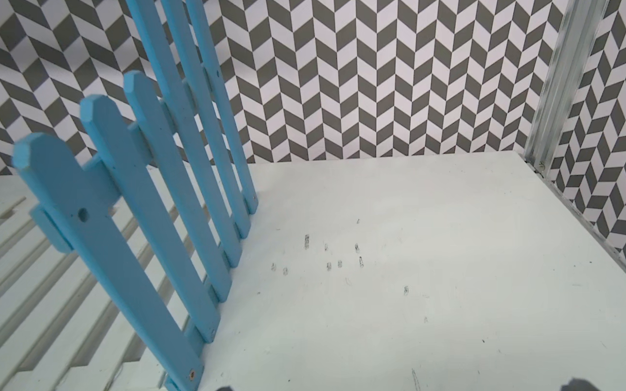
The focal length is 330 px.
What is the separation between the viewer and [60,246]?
0.157 meters

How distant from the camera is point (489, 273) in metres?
0.287

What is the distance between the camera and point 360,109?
0.456 meters

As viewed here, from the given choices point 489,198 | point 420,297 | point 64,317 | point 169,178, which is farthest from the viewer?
point 489,198

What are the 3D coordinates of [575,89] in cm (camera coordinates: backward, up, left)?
(-38.9, 13.7, -35.8)

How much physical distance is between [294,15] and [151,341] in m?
0.346

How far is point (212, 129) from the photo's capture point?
27.5cm

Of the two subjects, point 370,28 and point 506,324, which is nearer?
point 506,324

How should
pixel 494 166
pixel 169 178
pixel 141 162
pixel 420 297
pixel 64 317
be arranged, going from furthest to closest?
pixel 494 166 > pixel 64 317 > pixel 420 297 > pixel 169 178 > pixel 141 162

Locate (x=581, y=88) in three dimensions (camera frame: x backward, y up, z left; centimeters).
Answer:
(-38.0, 13.6, -35.9)

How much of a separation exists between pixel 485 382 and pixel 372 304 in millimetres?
103

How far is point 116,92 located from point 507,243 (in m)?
0.480

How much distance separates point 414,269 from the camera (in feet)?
0.984

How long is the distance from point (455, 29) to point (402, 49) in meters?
0.071

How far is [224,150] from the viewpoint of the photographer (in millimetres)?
291

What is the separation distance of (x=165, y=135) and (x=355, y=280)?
0.603ft

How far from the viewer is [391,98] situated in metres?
0.447

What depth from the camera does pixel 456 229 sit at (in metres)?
0.338

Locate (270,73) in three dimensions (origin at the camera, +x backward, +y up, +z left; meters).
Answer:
(-0.432, 0.142, 0.047)

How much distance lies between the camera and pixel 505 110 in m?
0.447

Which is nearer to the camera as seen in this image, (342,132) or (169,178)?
(169,178)

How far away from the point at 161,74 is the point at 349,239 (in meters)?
0.209
